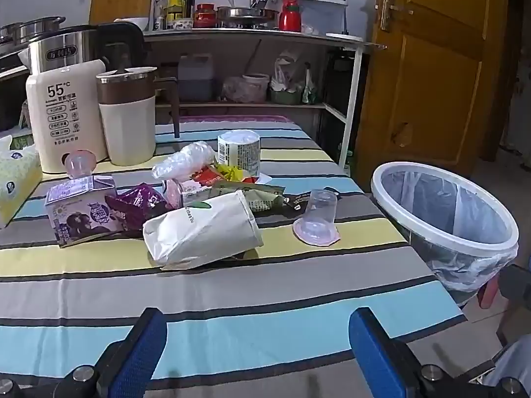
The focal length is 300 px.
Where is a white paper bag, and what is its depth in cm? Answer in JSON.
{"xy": [198, 234], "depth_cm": 22.2}
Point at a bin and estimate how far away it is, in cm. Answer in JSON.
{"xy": [480, 222], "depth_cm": 41.4}
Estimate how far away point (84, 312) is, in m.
0.196
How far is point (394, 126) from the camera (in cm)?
127.1
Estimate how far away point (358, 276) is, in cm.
25.0
